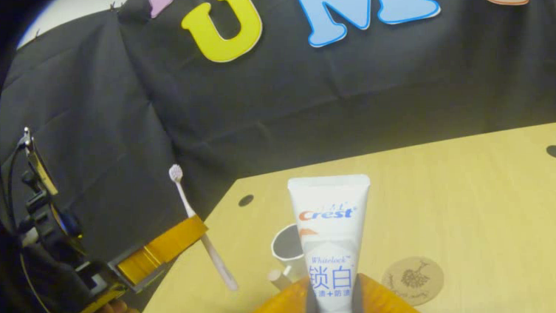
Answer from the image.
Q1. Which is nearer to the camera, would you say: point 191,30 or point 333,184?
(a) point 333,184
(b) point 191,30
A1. (a) point 333,184

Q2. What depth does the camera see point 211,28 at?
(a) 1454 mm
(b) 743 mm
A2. (b) 743 mm

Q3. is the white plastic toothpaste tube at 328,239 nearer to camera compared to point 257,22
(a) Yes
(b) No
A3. (a) Yes

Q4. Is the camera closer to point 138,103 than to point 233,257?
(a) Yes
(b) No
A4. (b) No

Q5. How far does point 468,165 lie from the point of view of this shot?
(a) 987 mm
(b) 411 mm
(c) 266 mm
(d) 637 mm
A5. (b) 411 mm

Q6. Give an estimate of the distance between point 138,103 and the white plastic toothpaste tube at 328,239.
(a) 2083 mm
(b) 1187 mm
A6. (b) 1187 mm

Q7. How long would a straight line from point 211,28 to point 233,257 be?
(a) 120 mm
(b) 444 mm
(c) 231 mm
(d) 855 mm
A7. (d) 855 mm

